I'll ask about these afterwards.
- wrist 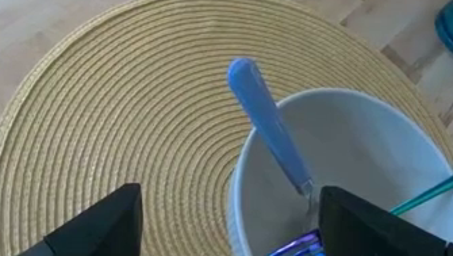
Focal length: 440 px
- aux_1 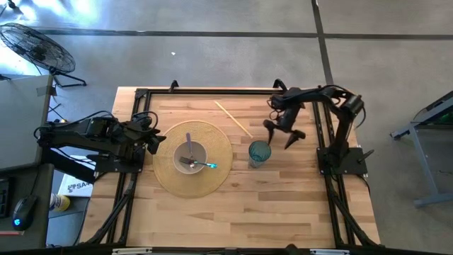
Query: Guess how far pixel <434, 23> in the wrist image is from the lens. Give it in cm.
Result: 50.3 cm
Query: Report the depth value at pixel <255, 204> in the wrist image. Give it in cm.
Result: 30.2 cm
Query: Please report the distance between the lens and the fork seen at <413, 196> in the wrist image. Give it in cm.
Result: 32.5 cm
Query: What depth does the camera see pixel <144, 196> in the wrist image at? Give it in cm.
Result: 30.9 cm
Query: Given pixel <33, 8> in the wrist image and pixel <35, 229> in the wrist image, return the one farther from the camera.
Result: pixel <33, 8> in the wrist image
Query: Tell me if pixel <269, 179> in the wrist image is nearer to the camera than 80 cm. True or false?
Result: true
